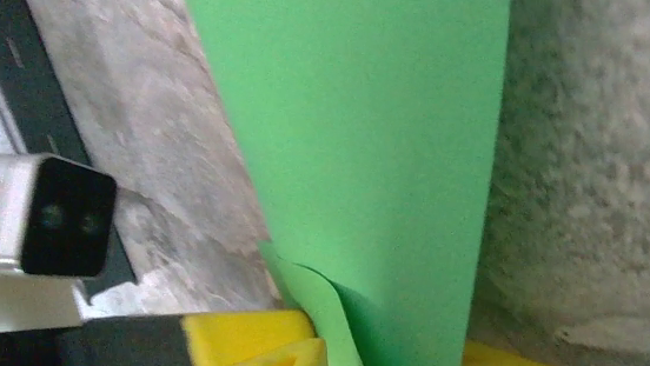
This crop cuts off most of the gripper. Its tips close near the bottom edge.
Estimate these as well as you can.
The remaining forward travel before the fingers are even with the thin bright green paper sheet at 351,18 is 0.021 meters.
